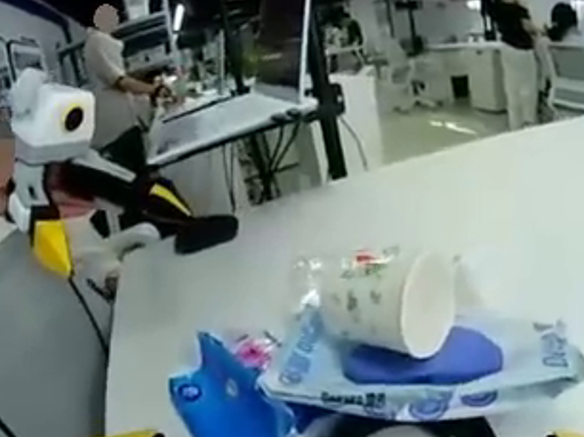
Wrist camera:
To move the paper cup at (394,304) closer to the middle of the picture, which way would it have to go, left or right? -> left
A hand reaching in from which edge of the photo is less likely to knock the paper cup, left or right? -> left
